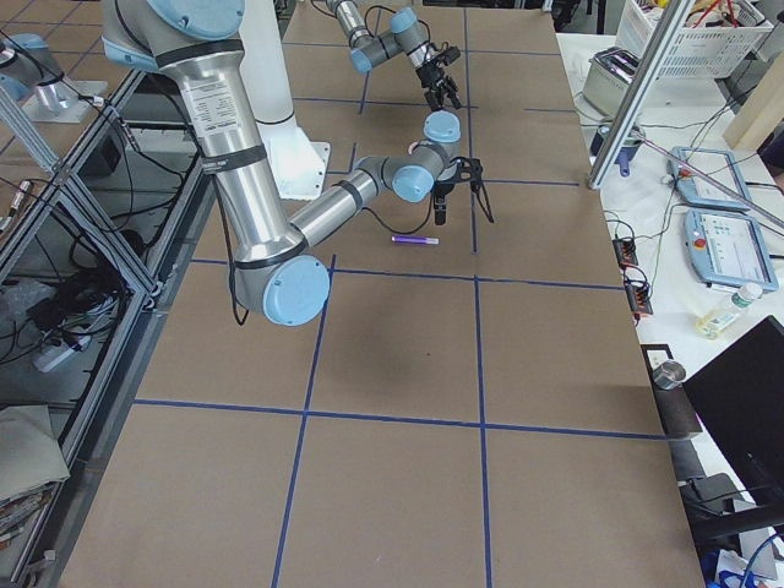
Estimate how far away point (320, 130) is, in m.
1.618
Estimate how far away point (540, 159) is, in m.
1.521
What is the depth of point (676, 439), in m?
1.058
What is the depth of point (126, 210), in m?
2.368
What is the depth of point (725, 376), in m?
0.884
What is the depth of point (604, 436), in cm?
99.4
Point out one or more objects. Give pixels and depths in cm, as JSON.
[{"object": "purple highlighter pen", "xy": [424, 240], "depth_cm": 131.1}, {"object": "aluminium side frame", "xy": [97, 229], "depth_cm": 174.9}, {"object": "steel cup", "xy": [669, 375], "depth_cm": 108.4}, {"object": "small clear bottle", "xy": [713, 321], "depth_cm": 120.8}, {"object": "white plastic basket", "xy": [717, 39], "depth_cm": 185.6}, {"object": "white power strip", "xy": [56, 355], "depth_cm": 188.0}]
